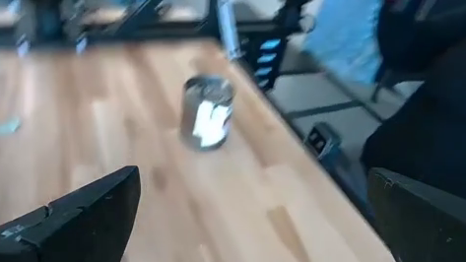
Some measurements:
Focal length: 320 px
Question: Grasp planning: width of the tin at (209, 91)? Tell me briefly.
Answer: About 7.4 cm.

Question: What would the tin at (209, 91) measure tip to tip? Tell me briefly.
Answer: Estimated 11.9 cm.

